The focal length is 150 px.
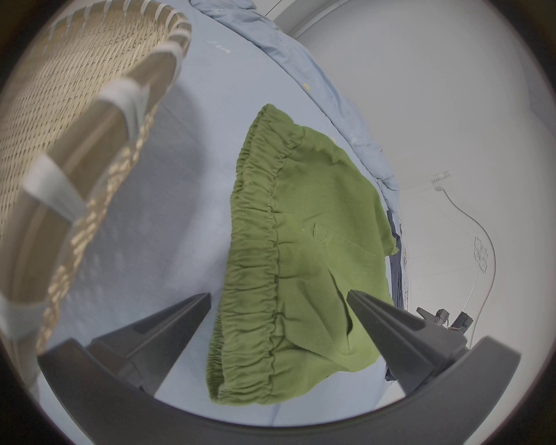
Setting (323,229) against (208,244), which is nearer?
(208,244)

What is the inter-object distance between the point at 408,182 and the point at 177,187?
1.565m

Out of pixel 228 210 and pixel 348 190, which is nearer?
pixel 228 210

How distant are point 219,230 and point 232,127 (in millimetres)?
109

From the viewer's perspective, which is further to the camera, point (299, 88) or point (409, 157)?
point (409, 157)

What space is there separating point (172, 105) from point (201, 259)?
5.32 inches

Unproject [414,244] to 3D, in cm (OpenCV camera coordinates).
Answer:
(96.7, 16.0, 82.2)

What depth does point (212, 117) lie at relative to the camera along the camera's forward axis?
121 millimetres

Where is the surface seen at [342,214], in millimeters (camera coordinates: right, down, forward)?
(70, -9, 156)

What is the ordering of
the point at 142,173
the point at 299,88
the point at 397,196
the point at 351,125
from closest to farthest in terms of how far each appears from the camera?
the point at 142,173 < the point at 299,88 < the point at 351,125 < the point at 397,196

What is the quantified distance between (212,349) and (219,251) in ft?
0.223

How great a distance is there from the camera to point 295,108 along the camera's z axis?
0.252 m

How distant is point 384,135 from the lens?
1173 mm

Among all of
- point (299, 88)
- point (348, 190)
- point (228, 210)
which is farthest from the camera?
point (299, 88)

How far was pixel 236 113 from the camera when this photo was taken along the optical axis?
5.66 inches

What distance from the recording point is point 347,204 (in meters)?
0.152

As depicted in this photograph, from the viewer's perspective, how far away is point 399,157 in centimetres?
120.6

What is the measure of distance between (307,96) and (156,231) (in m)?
0.467

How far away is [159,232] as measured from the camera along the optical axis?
0.254 ft

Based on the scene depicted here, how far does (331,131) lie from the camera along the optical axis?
14.55 inches

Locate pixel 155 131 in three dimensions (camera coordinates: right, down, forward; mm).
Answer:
(-92, -69, 83)

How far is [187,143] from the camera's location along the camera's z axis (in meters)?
0.100

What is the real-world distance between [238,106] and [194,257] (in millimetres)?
171
